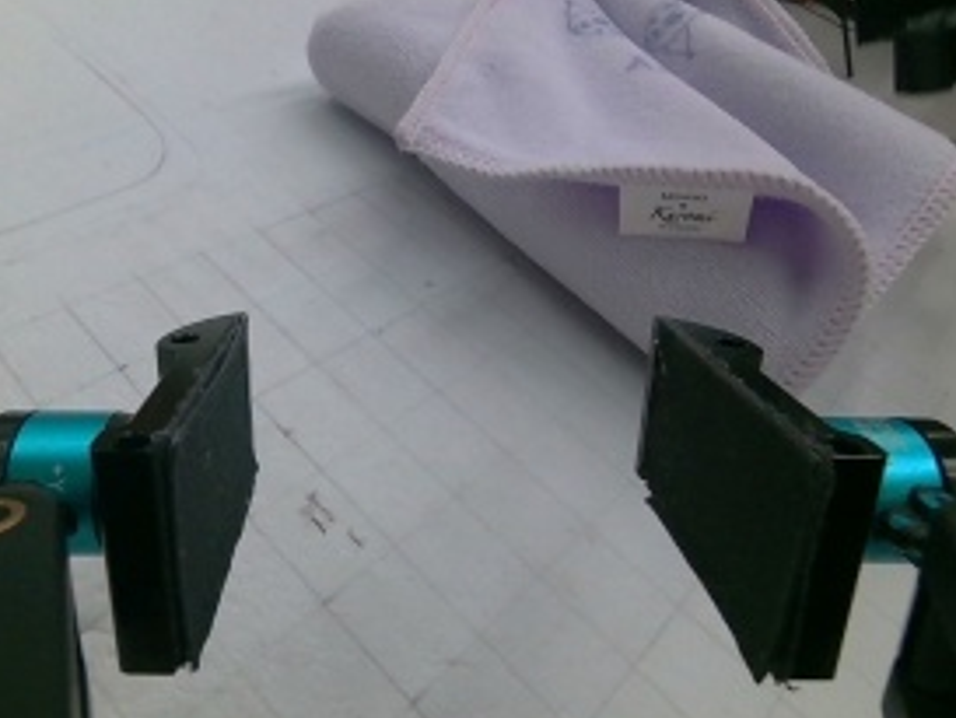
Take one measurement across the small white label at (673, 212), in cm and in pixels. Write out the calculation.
True size ~ 2.9 cm
Edge pixels: (620, 210), (746, 216)
Size in pixels = sqrt((746 - 620)**2 + (216 - 210)**2) = 126 px
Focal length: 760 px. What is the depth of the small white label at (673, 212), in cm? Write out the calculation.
Depth = focal length * true size / size in pixels = 760 * 2.9 / 126 = 17.5 cm
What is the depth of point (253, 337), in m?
0.19
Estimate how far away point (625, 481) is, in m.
0.18
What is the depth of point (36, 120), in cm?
23.3
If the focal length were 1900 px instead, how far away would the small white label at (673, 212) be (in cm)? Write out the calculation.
Depth = focal length * true size / size in pixels = 1900 * 2.9 / 126 = 43.7 cm
